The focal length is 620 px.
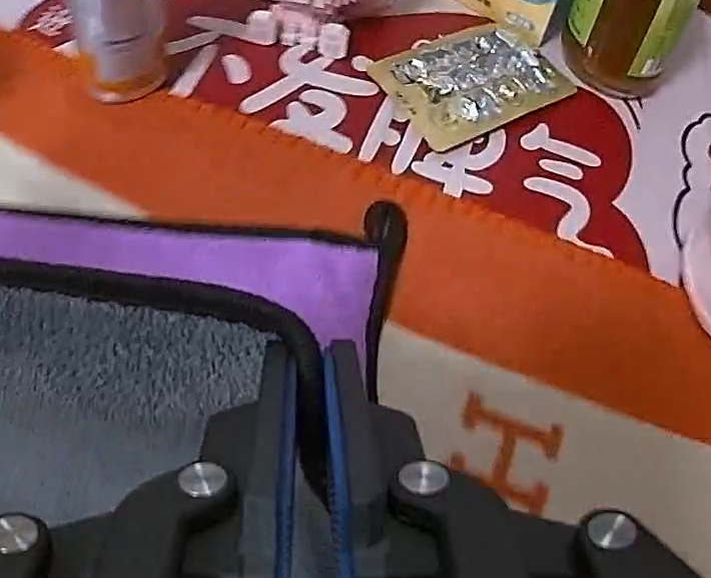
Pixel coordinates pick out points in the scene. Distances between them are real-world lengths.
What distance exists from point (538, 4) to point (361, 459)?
13.50 inches

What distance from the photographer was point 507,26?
1.170 feet

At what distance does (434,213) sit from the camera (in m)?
0.292

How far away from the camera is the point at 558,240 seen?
0.962 ft

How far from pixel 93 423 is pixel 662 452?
23.4 cm

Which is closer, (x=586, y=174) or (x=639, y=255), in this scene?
(x=639, y=255)

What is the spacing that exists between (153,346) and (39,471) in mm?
49

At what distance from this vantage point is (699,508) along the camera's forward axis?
0.236 metres

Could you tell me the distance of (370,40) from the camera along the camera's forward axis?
0.349 meters

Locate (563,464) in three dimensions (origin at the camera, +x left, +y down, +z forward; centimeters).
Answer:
(-8.8, 7.6, 24.3)

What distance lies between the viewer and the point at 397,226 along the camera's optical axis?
281 mm

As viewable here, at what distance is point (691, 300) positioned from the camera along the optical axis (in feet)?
0.925

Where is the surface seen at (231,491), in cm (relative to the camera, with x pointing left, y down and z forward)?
(1.6, 2.7, 7.7)

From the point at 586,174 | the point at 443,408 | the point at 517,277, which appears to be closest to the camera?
the point at 443,408

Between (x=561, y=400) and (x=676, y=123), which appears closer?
(x=561, y=400)

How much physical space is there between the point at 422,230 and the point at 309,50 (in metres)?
0.136

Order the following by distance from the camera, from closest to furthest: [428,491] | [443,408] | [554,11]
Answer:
[428,491]
[443,408]
[554,11]

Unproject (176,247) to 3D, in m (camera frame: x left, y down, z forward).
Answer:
(0.078, -0.017, 0.260)

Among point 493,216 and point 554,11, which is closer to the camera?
point 493,216

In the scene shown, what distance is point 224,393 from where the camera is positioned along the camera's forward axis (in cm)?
13.9

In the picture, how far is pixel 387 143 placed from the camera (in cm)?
31.3

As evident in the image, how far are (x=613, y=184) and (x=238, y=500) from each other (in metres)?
0.299

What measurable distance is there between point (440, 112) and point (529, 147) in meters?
0.054
